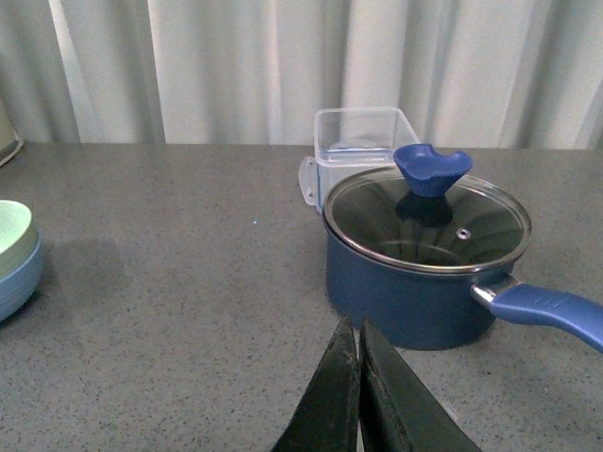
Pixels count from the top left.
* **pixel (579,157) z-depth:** 689 mm
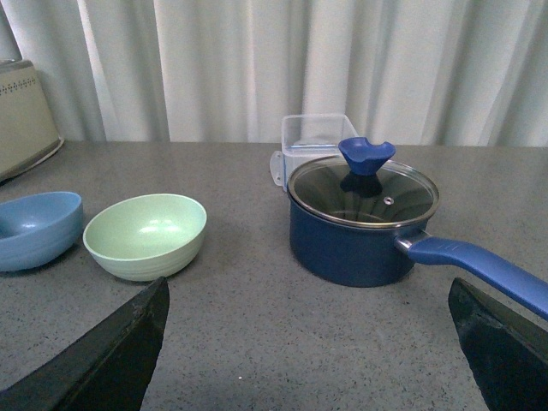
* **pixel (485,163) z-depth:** 669 mm
